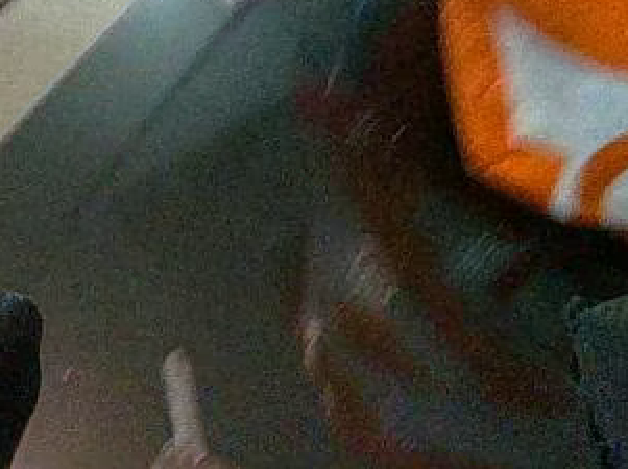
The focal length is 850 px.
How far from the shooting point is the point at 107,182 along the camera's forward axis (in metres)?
0.21

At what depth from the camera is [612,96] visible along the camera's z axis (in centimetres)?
20.4

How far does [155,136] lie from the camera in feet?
0.72

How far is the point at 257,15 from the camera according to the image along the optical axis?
244mm

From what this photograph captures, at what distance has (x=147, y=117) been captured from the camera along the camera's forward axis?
222mm

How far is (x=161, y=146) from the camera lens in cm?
21.7

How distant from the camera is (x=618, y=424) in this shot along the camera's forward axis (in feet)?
0.31

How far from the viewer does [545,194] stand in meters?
0.23
